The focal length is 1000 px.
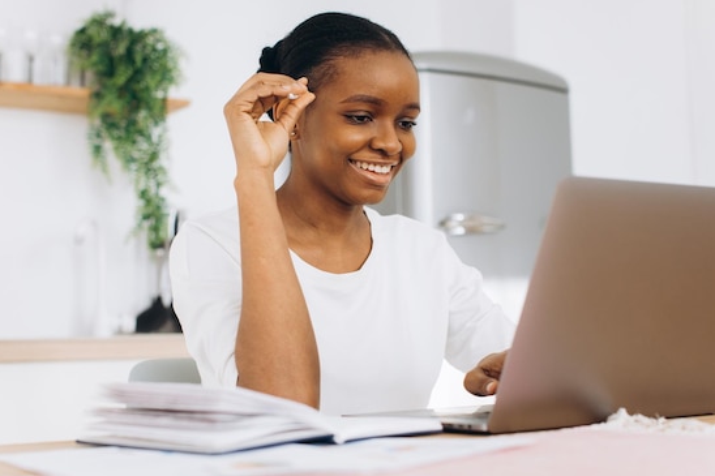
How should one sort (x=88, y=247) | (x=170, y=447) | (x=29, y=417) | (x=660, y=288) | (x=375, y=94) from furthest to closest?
(x=88, y=247) > (x=29, y=417) > (x=375, y=94) > (x=660, y=288) > (x=170, y=447)

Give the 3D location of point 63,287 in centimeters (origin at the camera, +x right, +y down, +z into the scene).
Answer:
(-90, 15, 306)

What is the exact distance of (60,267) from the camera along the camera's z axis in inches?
120

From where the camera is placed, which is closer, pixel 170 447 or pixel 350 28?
pixel 170 447

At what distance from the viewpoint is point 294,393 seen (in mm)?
1241

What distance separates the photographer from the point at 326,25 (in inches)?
65.0

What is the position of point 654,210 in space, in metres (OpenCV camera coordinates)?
(0.28, -0.03, 0.95)

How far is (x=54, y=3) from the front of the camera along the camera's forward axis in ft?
10.2

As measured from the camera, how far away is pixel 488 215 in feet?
10.7

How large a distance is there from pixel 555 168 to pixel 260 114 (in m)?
2.07

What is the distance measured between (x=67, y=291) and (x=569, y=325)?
94.6 inches

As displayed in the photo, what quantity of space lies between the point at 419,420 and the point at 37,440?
5.54 ft

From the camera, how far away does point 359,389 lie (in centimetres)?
154

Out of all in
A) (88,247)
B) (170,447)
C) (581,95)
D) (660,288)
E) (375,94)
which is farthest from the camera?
(581,95)

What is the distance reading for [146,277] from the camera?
316 cm

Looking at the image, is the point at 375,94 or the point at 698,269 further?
the point at 375,94

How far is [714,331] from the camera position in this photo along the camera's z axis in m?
1.09

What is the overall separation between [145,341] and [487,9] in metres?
1.91

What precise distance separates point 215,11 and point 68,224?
886 millimetres

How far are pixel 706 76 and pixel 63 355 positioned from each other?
100 inches

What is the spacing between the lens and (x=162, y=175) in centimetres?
310

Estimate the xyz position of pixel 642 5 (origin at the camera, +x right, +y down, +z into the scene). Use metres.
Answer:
(1.07, -0.87, 3.77)

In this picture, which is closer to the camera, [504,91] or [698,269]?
[698,269]
